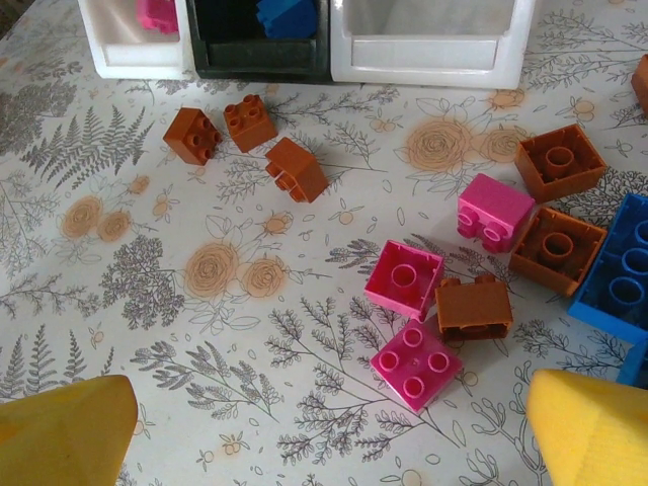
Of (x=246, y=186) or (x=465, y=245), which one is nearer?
(x=465, y=245)

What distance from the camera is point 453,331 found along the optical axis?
0.197 metres

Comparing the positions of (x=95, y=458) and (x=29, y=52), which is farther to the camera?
(x=29, y=52)

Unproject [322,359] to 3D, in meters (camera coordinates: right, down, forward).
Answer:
(-0.002, 0.065, 0.219)

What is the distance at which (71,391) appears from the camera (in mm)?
82

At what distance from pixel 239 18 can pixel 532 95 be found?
246 mm

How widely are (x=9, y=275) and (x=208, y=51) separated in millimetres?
247

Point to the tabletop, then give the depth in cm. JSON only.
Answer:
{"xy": [203, 305], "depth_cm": 25.7}

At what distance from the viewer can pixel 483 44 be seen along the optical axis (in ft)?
0.759

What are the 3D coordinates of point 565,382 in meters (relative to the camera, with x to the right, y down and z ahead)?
(0.050, 0.029, 0.082)

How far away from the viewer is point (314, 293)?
239 mm

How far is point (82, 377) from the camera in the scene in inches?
10.21

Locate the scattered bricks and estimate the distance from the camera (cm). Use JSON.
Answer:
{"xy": [405, 278], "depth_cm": 20.6}

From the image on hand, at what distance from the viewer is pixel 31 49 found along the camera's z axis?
1.638ft

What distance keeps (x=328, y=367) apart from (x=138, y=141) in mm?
270

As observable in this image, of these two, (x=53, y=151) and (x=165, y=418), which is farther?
(x=53, y=151)

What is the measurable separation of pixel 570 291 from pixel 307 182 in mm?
157

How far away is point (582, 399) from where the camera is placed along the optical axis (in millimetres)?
75

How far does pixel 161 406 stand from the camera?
0.234 meters
